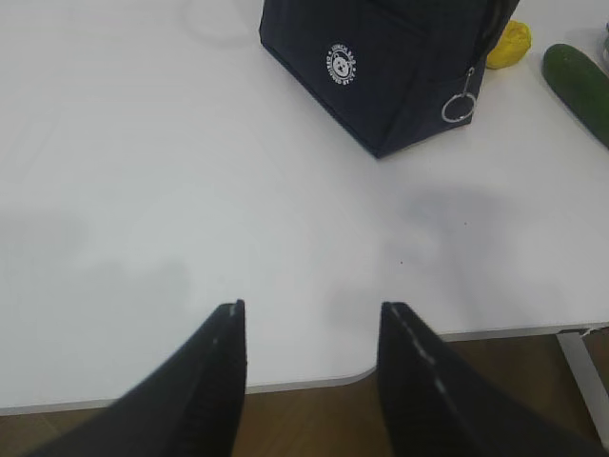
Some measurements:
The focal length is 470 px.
the white table near (144, 218) camera range: 14.2 inches.
depth order point (67, 254) vs point (200, 78) - farther: Point (200, 78).
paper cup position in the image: No paper cup in view.
